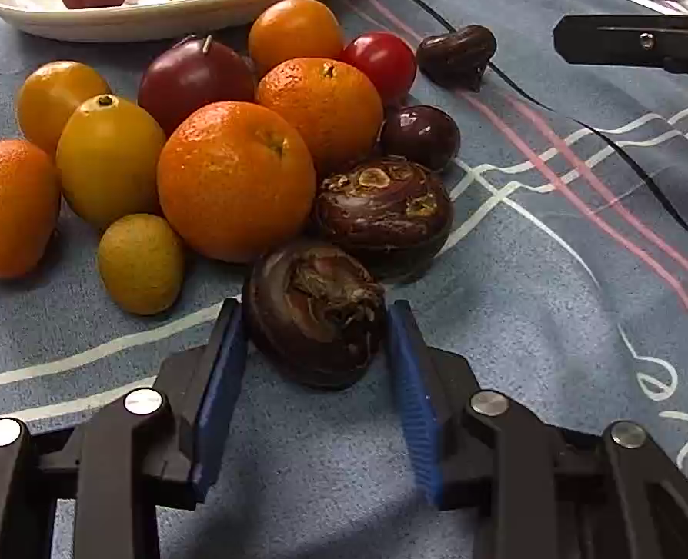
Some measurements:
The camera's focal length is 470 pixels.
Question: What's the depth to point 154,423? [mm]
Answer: 74 mm

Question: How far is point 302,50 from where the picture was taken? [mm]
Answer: 163 mm

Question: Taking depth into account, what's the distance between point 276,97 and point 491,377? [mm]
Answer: 104 mm

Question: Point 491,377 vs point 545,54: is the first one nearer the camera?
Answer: Yes

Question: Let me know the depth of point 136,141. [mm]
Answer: 120 mm

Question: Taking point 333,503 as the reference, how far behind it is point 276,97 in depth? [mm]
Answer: 42 mm

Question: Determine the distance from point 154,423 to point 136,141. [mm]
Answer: 83 mm

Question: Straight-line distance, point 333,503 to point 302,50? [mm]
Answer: 152 mm

